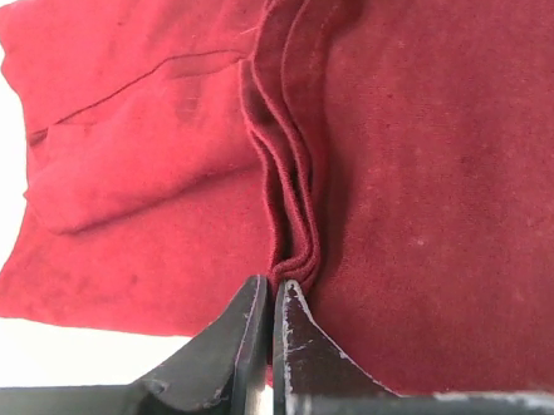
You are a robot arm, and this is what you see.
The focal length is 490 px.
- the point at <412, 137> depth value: 177 mm
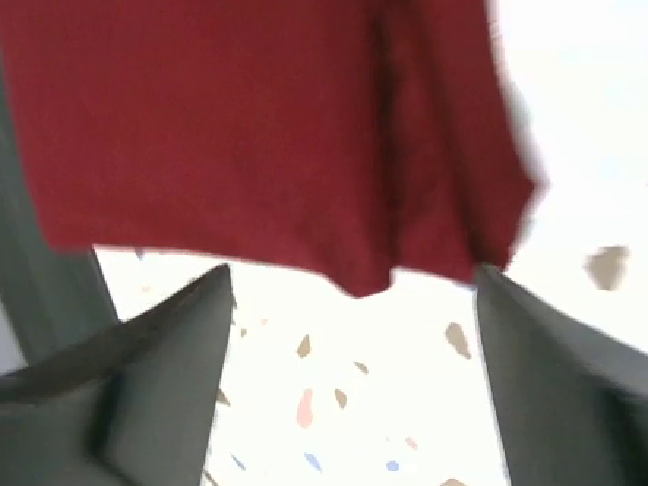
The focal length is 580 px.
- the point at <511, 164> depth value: 199 mm
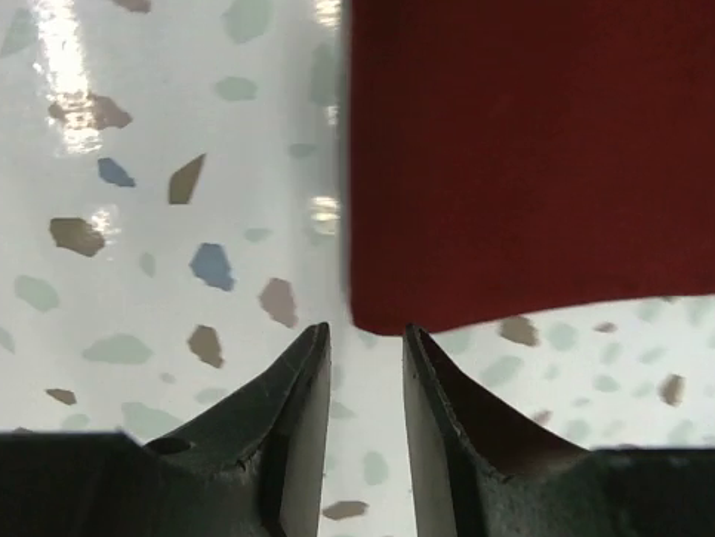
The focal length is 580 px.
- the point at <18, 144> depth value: 164 mm
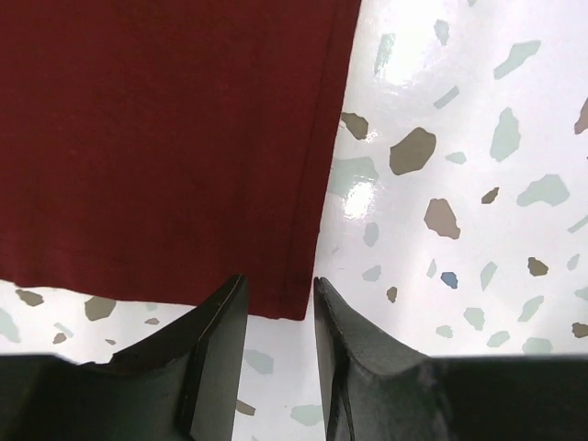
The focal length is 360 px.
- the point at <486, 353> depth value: 186 mm
